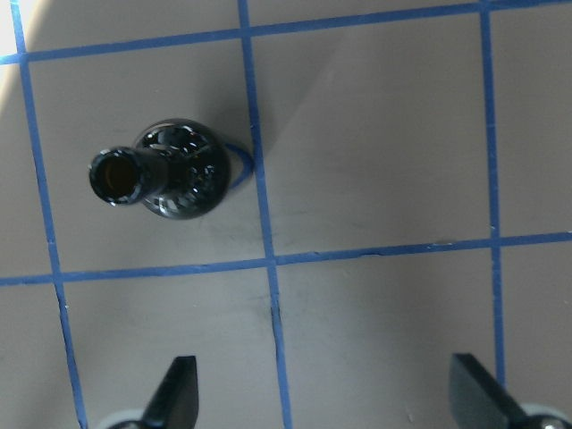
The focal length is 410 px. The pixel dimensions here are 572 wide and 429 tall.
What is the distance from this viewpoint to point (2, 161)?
449 mm

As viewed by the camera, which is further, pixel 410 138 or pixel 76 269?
pixel 76 269

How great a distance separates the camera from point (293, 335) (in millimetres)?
460

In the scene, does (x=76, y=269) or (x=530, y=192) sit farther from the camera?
(x=76, y=269)

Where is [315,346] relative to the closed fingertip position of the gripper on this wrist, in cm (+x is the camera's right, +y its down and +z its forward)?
(1.7, 8.9, 30.0)

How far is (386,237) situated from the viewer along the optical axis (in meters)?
0.44

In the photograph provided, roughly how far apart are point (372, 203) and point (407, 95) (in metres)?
0.12

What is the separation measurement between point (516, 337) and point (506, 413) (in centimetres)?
39.6

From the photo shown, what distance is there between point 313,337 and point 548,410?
27.5 centimetres

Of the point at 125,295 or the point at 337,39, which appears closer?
the point at 337,39

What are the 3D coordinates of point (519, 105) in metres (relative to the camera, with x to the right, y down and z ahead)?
(0.233, -0.110, 0.419)

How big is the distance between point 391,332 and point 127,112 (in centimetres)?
37.0

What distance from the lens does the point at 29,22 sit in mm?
429

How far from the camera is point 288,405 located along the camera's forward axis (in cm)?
47.0

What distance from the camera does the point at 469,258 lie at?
0.44 m

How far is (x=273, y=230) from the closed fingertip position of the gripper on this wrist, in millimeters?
290

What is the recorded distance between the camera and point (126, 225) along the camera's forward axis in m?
0.45

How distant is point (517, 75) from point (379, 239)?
216 millimetres

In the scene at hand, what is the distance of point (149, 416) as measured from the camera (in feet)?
0.36

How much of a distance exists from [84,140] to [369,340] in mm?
377

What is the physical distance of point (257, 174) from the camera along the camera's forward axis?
0.44 meters

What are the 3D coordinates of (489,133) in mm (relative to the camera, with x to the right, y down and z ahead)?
(204, -82, 423)

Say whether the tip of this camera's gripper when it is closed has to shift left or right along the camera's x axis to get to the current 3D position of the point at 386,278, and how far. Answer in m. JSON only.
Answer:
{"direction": "right", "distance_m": 0.093}

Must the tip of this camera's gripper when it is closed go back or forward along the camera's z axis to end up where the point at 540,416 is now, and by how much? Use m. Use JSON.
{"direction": "back", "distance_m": 0.056}

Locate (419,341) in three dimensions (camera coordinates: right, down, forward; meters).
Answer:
(0.143, 0.141, 0.454)
